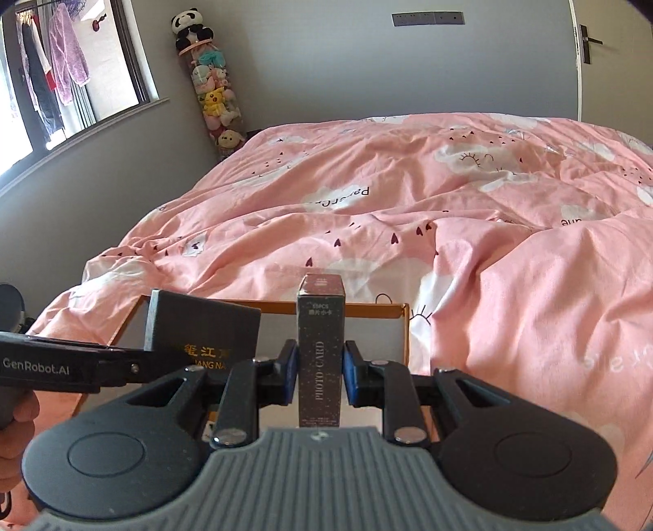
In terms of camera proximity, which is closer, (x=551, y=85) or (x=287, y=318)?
(x=287, y=318)

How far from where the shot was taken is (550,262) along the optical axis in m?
0.251

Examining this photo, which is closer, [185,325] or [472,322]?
[185,325]

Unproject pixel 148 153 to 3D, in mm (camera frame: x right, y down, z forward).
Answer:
(-1025, -723, 1517)

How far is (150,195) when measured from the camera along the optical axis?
156.8 centimetres

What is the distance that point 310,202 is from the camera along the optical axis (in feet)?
2.096

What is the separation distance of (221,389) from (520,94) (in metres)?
2.084

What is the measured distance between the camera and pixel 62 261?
3.500ft

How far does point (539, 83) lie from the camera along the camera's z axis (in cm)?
121.2

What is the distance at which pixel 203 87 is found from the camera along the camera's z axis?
66.53 inches

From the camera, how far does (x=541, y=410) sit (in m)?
0.055

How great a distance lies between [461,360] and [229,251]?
366 millimetres

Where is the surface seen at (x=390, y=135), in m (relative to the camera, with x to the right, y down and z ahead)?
(0.167, -0.333, 0.668)

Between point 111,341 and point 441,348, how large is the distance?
0.345 meters

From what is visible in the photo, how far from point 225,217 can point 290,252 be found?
0.275 m

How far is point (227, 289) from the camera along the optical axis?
433 mm

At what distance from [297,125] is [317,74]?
2.686 feet

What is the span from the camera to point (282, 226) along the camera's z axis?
48.5 centimetres

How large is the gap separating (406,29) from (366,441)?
2013 millimetres

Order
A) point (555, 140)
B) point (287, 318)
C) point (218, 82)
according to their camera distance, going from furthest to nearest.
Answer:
point (218, 82)
point (555, 140)
point (287, 318)

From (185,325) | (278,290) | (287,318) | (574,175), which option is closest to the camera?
(185,325)

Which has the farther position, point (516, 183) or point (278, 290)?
point (516, 183)

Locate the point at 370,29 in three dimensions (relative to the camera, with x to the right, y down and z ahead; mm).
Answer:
(302, -1478, 1384)
